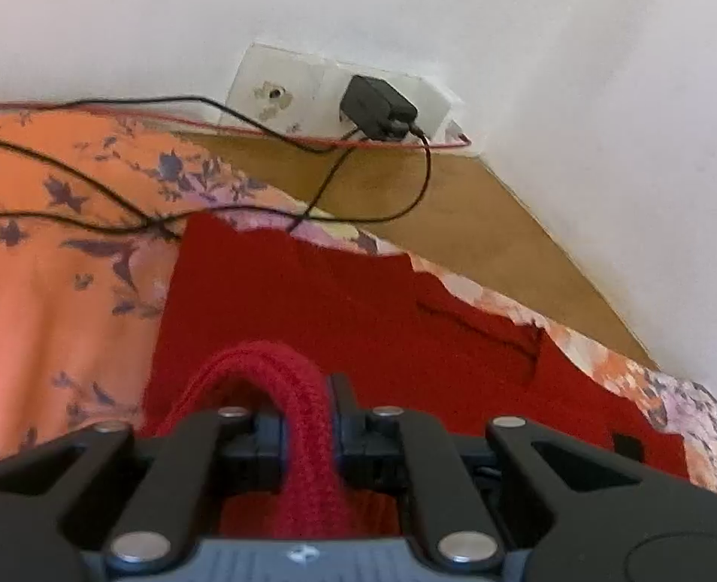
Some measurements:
the spot at column 685, row 199 depth value ... 581 mm
the spot at column 522, row 384 depth value ... 439 mm
the spot at column 370, row 68 depth value ... 540 mm
the spot at column 428, row 104 depth value ... 573 mm
the spot at column 134, row 375 depth value ... 284 mm
